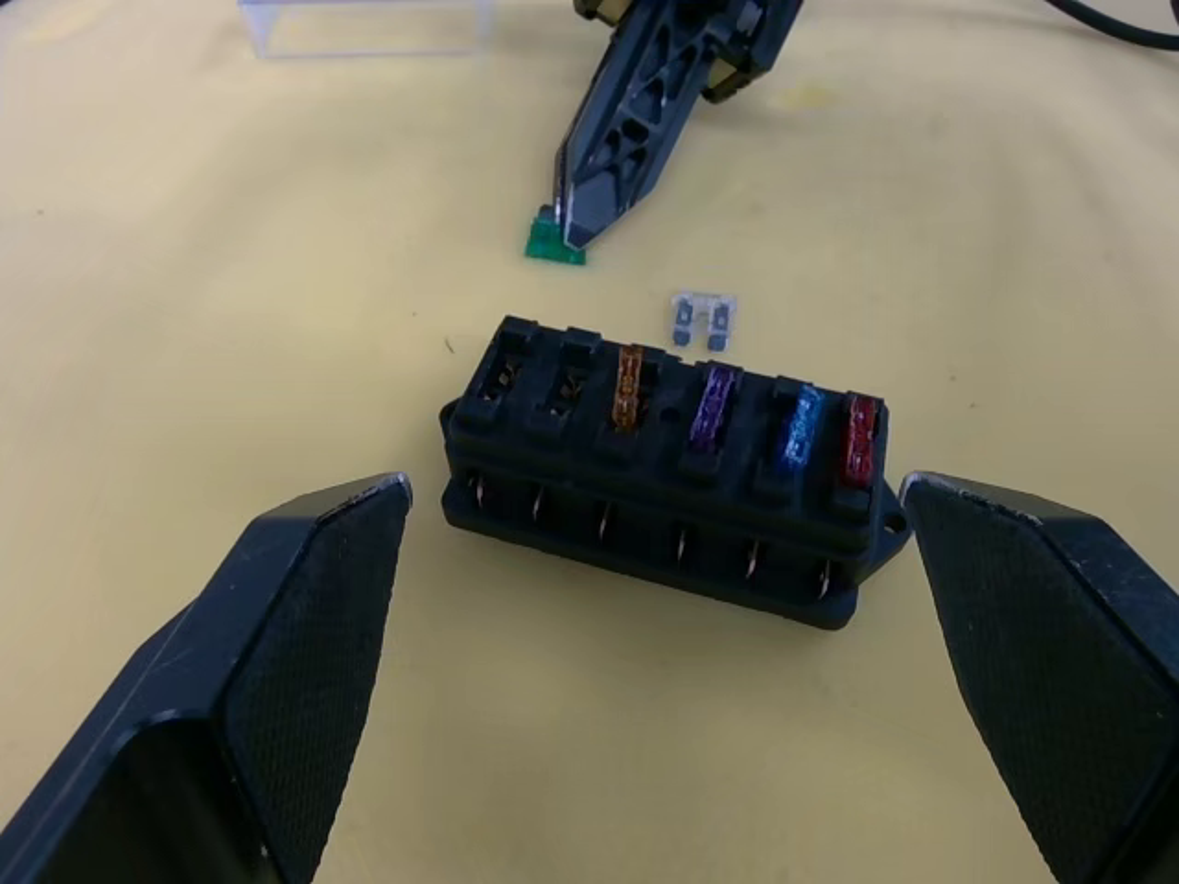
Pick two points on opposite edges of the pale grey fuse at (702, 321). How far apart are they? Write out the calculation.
True size ≈ 1.6 cm
Endpoints: (672, 318), (731, 324)
Size in the image = √((731 - 672)² + (324 - 318)²) = 59 px
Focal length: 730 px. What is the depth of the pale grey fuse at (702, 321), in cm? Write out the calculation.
Distance = focal length · true size / size in the image = 730 · 1.6 / 59 = 19.8 cm
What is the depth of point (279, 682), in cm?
6.3
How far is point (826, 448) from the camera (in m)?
0.146
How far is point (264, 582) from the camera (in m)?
0.066
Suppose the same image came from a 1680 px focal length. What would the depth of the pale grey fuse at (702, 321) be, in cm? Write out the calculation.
Distance = focal length · true size / size in the image = 1680 · 1.6 / 59 = 45.6 cm
